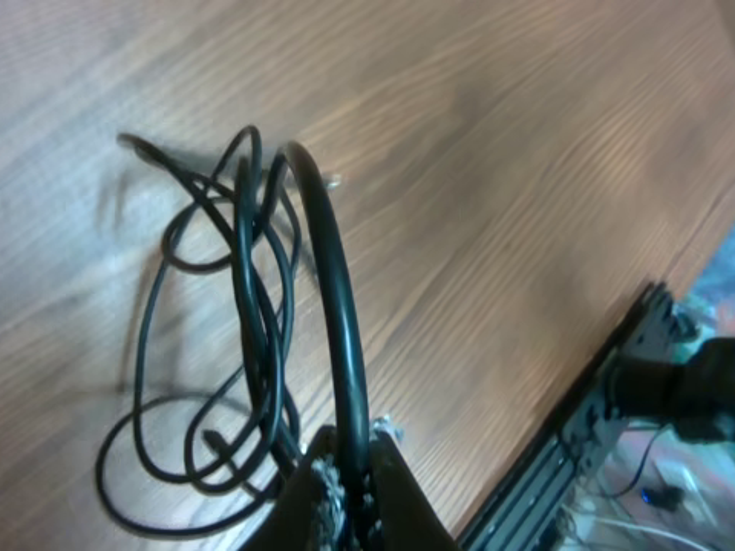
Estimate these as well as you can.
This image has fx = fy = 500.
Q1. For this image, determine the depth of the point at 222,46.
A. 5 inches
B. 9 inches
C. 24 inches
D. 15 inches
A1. D

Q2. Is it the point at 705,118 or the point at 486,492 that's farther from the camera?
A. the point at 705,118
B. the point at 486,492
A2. A

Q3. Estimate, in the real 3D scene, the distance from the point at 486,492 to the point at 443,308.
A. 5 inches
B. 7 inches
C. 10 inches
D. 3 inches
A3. B

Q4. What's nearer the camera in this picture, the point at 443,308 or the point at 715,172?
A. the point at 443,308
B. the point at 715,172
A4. A

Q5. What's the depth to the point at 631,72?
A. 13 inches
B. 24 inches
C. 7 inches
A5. B

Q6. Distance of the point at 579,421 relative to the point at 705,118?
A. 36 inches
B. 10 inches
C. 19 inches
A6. C

